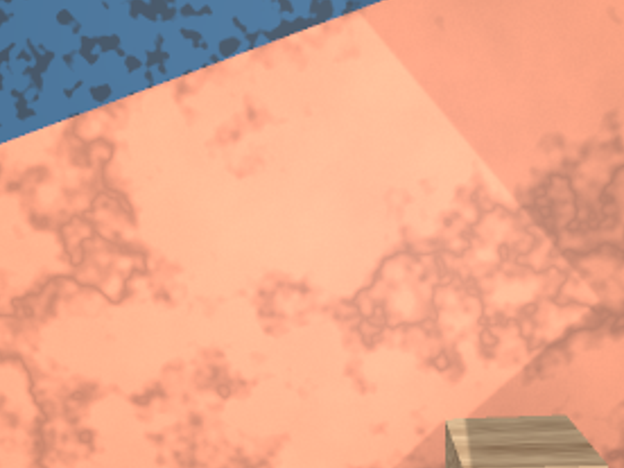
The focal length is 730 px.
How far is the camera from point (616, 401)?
0.852 ft

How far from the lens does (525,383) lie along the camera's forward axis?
0.261 meters

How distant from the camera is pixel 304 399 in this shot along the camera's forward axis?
265 mm

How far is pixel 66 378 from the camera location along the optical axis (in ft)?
0.881

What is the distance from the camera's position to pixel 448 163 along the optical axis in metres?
0.254

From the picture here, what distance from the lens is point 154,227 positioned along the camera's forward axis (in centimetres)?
26.1

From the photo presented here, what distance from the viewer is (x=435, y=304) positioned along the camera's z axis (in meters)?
0.259

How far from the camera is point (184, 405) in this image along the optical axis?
26.7 cm

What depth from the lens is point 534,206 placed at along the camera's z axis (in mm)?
254
